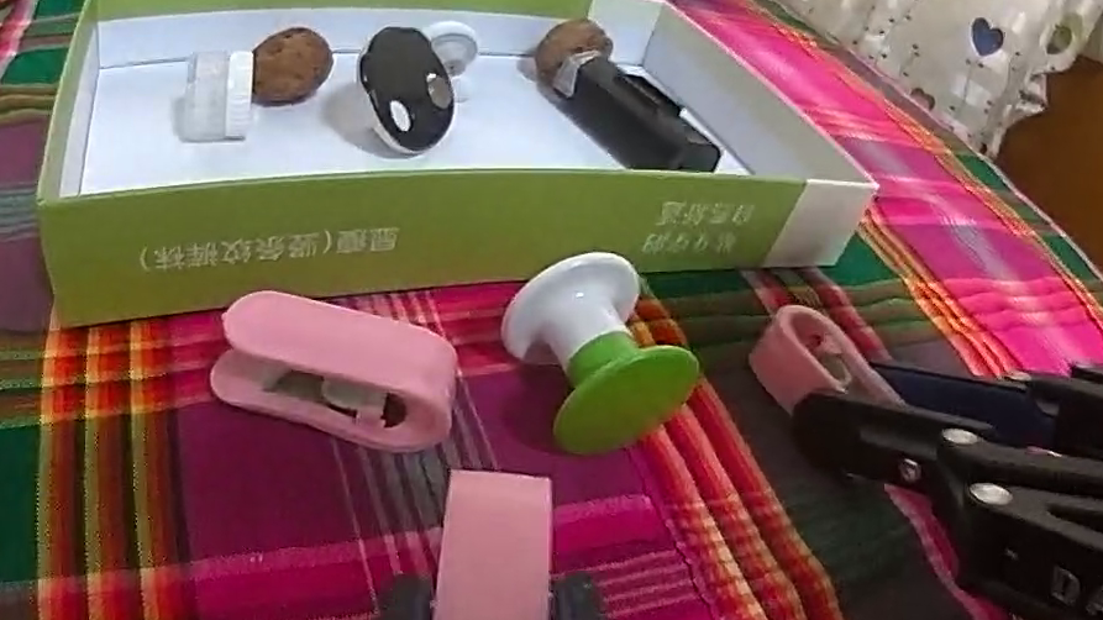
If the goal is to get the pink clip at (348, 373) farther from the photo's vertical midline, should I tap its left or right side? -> right
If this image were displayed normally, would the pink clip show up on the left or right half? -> left
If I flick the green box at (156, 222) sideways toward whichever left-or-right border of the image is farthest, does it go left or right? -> right
